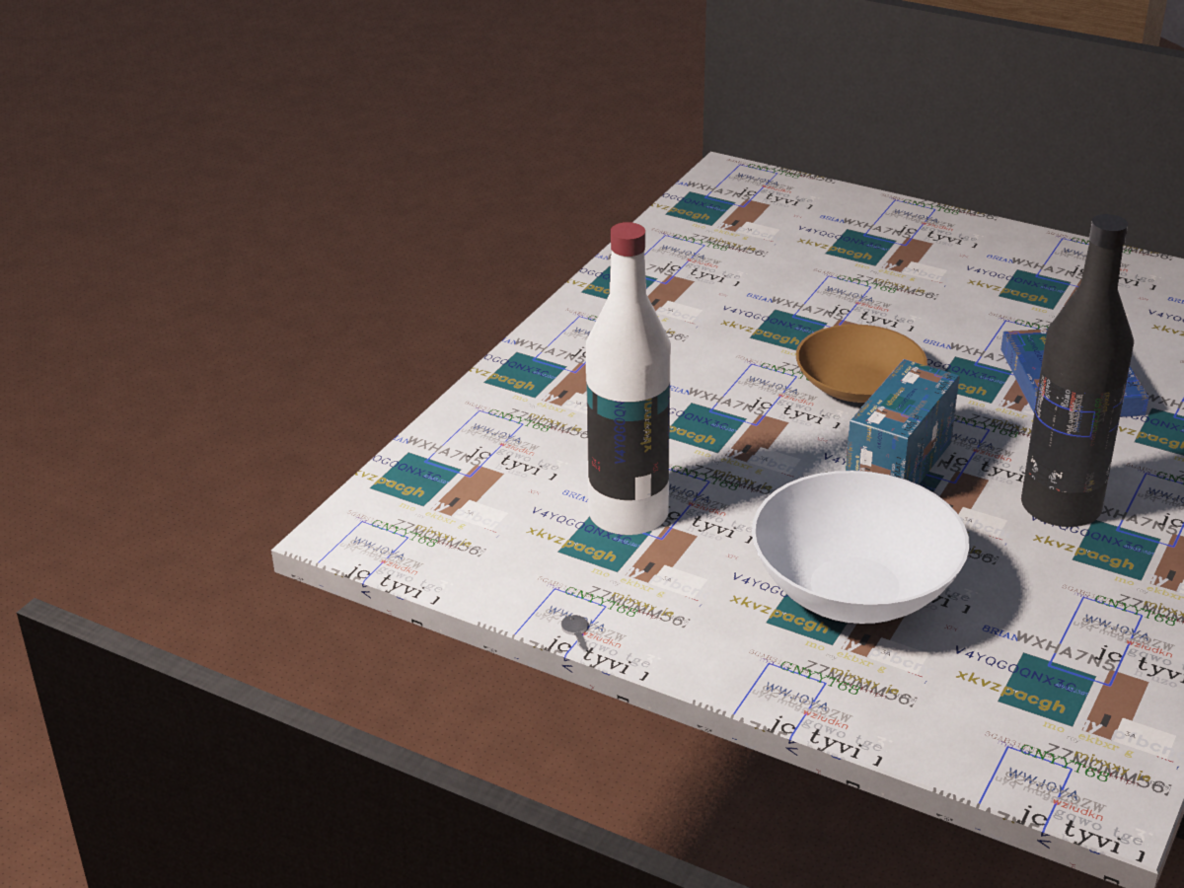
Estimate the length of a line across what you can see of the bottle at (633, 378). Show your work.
True size ~ 7.5 cm
Edge pixels: (586, 378), (670, 378)
Size in pixels = 670 - 586 = 84 px
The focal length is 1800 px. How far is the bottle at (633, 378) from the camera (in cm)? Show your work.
Depth = focal length * true size / size in pixels = 1800 * 7.5 / 84 = 160.7 cm
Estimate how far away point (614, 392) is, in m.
1.590
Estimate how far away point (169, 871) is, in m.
1.489
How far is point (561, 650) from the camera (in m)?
1.549
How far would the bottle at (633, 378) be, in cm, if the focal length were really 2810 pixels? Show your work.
Depth = focal length * true size / size in pixels = 2810 * 7.5 / 84 = 250.9 cm
